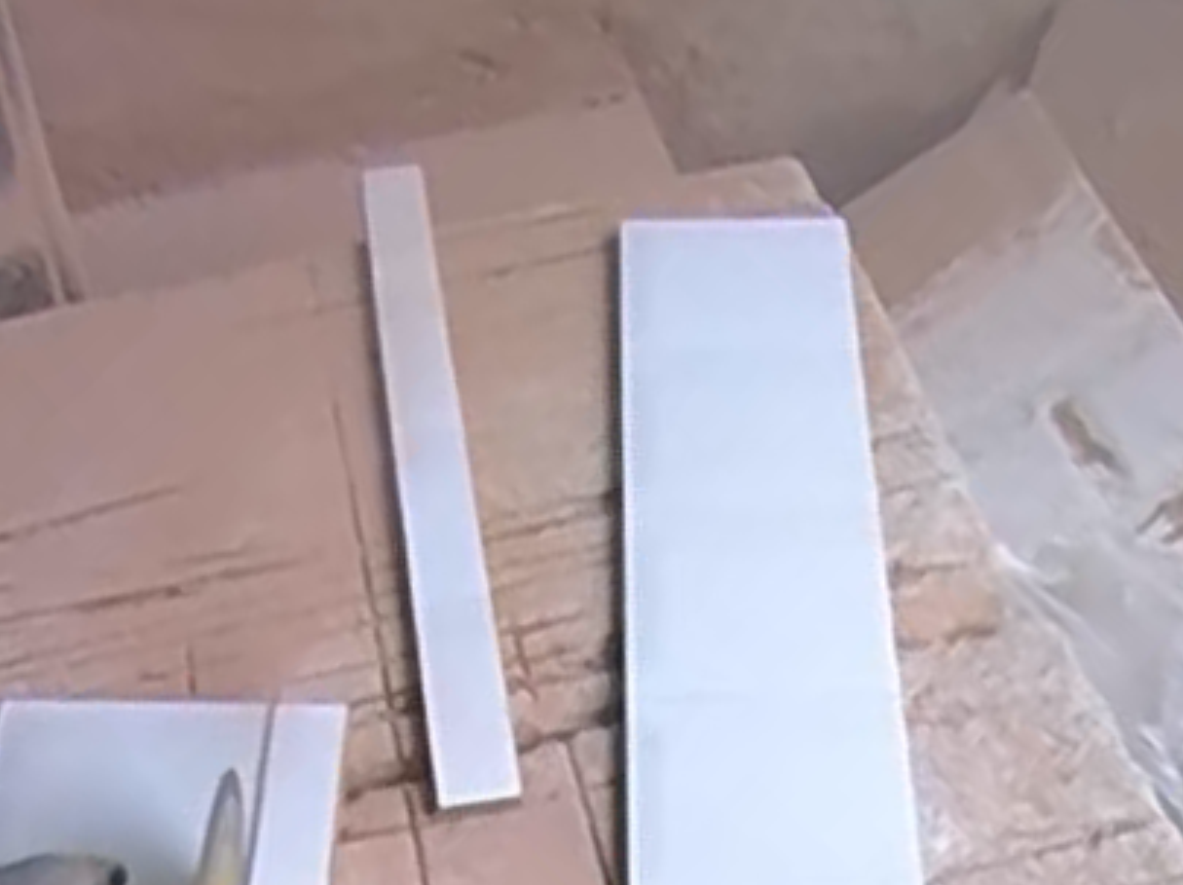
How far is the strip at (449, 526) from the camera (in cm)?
56.7
